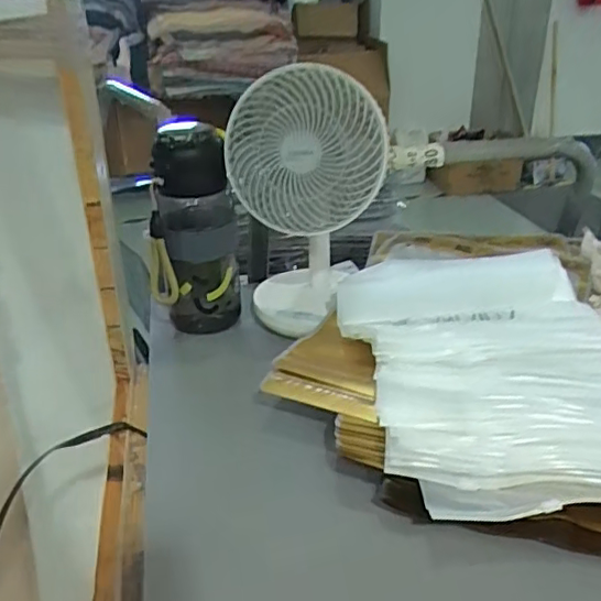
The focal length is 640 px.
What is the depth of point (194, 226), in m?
0.650
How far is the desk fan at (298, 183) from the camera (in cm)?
67.1
